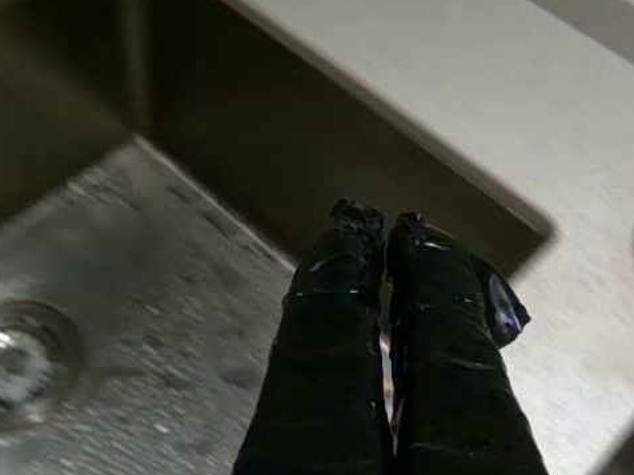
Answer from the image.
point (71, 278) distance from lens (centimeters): 72.4
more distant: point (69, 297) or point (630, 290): point (69, 297)
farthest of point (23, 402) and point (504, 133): point (23, 402)
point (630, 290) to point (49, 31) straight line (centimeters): 44.0
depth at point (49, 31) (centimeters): 64.1
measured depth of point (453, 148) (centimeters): 56.2
